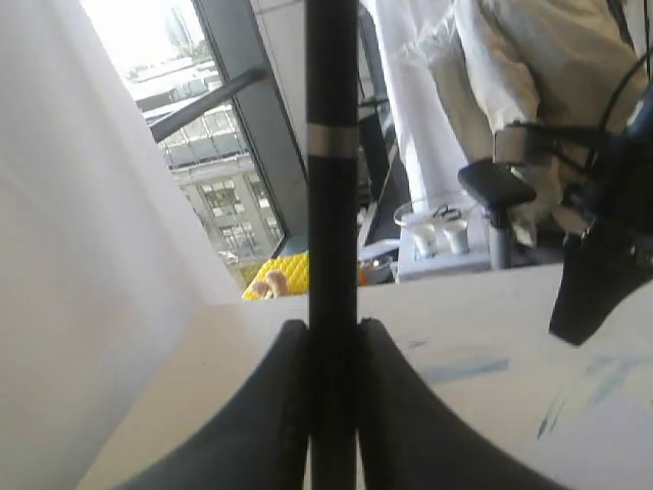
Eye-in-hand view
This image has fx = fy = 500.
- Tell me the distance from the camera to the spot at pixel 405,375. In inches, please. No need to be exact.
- Approx. 4 inches.
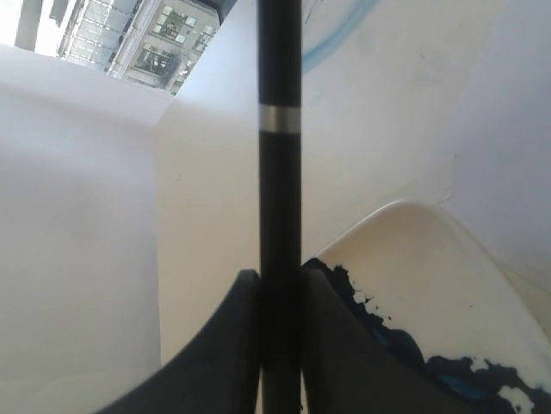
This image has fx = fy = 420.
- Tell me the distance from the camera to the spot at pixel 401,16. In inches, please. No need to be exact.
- Approx. 11 inches.
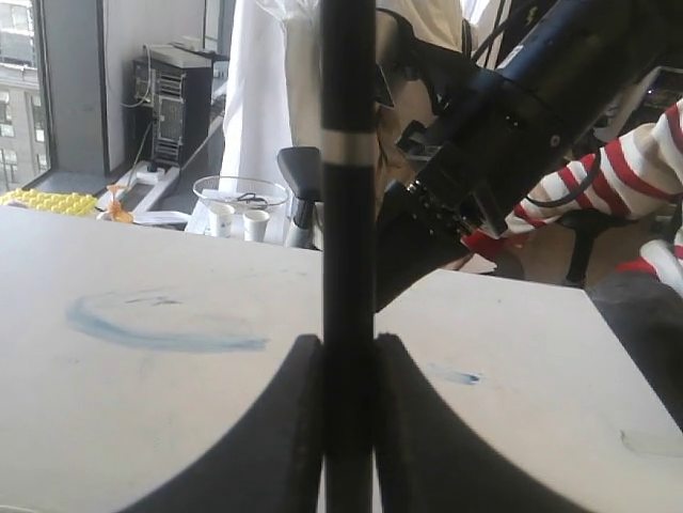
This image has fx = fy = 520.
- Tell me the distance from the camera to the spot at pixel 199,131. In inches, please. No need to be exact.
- Approx. 104 inches.
